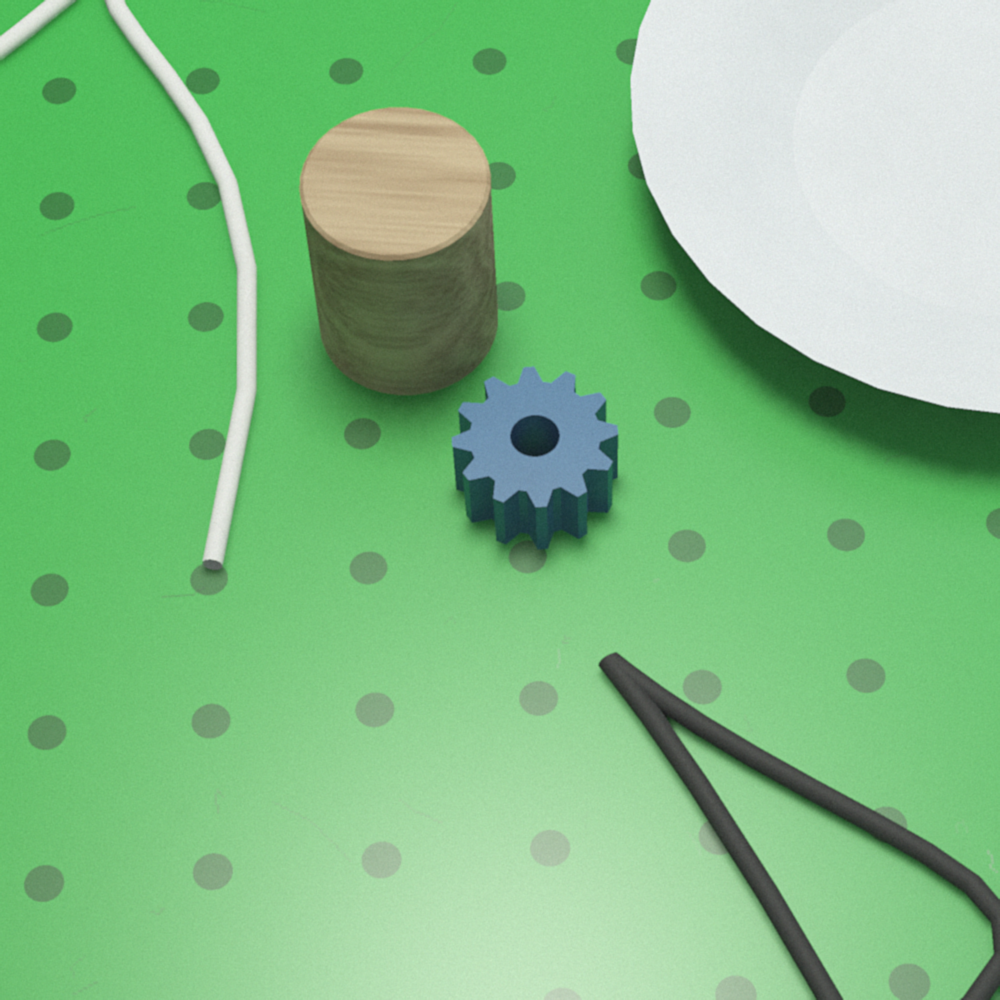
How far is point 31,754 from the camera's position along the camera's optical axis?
60.7 cm

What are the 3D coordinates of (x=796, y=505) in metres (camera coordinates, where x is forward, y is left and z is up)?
(0.631, -0.063, -0.001)

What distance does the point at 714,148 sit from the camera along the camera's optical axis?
0.664 meters

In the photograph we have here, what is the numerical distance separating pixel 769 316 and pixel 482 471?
70 millimetres

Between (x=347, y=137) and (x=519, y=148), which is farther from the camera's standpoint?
(x=519, y=148)

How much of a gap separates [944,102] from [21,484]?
225 mm

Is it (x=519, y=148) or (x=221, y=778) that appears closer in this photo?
(x=221, y=778)

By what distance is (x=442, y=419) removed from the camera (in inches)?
25.41

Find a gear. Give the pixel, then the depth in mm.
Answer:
[535, 457], 619 mm

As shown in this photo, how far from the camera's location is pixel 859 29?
2.273 ft

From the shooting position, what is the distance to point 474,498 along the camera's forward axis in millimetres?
623

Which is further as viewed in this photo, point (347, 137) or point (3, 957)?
point (347, 137)

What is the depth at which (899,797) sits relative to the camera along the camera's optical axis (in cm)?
59.6

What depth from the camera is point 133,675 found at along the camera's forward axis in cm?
61.5

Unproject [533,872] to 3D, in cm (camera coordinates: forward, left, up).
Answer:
(59.0, -0.7, -7.3)

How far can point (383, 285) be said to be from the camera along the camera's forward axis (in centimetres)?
61.3

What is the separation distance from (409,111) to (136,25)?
0.105 m

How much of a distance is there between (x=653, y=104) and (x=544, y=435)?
0.084 metres
